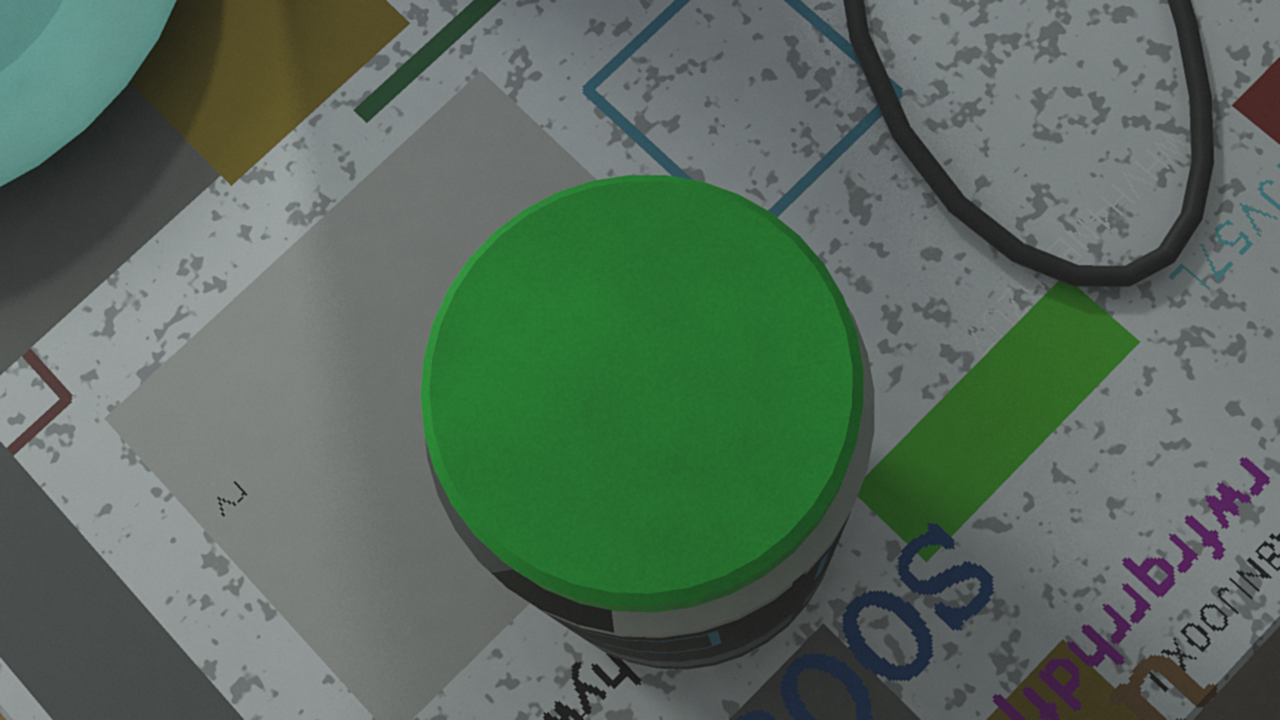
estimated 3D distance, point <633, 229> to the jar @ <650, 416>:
34 mm
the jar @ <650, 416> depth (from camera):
258 mm
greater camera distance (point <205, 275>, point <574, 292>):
point <205, 275>
